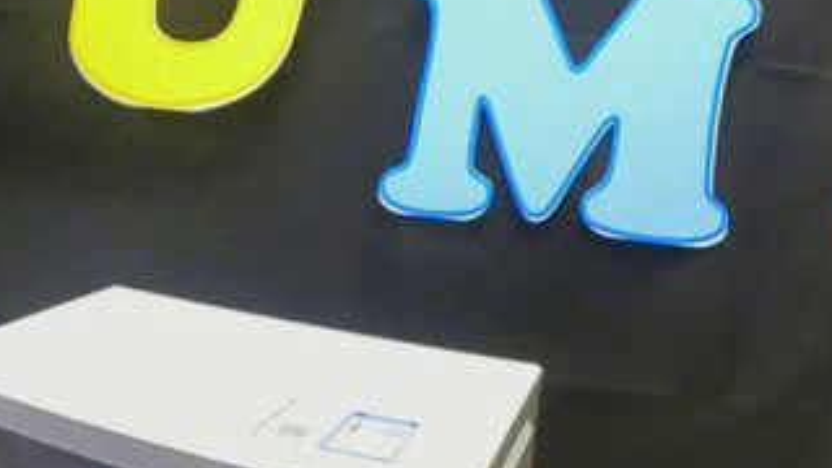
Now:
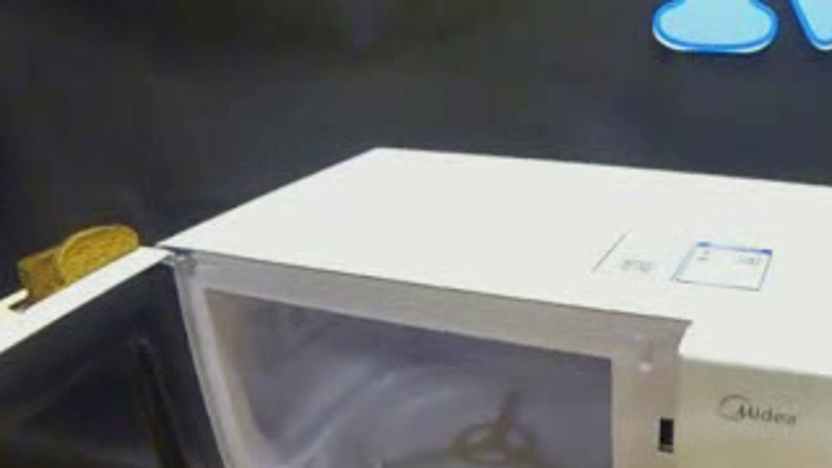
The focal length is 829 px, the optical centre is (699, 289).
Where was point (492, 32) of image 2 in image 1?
[237, 176]
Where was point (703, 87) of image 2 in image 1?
[421, 248]
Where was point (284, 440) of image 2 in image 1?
out of view
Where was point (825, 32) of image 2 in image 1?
[536, 205]
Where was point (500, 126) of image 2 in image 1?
[232, 268]
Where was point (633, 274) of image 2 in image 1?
[286, 438]
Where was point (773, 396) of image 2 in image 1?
out of view
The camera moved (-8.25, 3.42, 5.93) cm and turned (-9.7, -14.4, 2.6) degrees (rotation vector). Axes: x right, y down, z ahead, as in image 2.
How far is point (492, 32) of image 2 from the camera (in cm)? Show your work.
In image 1: (237, 176)
Lens distortion: too large to triangulate
Estimated depth ≈ 70.8 cm
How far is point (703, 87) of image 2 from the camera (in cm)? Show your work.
In image 1: (421, 248)
Lens distortion: too large to triangulate
Estimated depth ≈ 70.9 cm
